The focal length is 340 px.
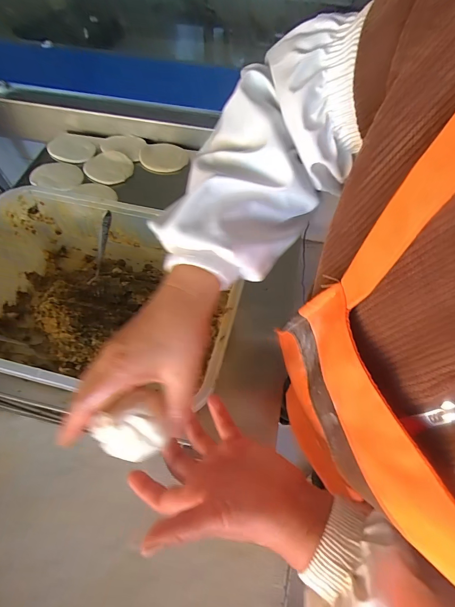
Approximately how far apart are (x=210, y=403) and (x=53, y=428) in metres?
0.253

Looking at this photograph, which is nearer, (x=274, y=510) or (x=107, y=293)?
(x=274, y=510)

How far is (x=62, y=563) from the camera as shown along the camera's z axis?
14.56 inches

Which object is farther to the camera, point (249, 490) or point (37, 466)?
point (37, 466)

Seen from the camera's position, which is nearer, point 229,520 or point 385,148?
point 385,148

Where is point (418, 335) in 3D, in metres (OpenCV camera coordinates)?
(0.108, 0.018, 0.189)

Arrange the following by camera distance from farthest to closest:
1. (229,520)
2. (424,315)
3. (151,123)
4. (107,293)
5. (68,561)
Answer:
(151,123)
(107,293)
(68,561)
(229,520)
(424,315)

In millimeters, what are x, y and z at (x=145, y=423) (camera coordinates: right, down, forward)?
(-58, 85, 237)

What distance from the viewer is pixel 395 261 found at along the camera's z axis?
0.191 meters

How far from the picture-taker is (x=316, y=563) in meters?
0.220

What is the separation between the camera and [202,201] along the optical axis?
0.245 meters

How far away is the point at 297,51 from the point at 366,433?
0.842 ft

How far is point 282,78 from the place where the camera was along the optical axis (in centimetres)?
23.7

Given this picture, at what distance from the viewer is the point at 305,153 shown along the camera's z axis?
243 mm

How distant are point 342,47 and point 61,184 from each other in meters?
0.637

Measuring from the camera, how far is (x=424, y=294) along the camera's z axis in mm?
183

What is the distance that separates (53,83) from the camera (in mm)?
1057

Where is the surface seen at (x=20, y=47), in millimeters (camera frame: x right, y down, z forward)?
(-578, -717, 938)

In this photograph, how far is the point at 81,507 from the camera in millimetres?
401

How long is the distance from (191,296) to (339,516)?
0.618ft

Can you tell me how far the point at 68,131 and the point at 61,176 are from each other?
0.207 metres

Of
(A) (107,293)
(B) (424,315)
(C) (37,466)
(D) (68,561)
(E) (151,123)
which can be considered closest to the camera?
(B) (424,315)

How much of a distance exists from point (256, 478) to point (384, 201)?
21.0cm
